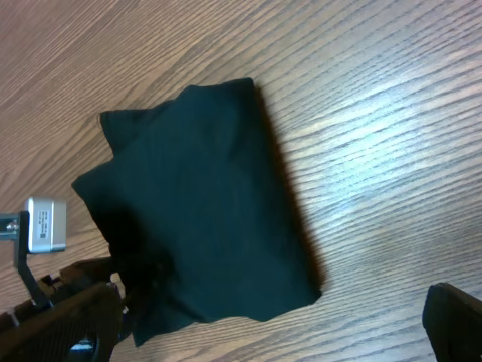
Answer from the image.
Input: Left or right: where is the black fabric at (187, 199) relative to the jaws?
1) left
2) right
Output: 1)
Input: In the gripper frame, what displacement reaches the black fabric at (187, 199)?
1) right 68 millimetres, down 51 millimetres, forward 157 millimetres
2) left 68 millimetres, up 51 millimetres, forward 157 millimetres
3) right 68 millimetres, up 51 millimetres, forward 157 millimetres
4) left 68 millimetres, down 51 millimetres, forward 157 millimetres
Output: 4)
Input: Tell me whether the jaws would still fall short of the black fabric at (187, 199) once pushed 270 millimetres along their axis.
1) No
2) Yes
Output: 1)
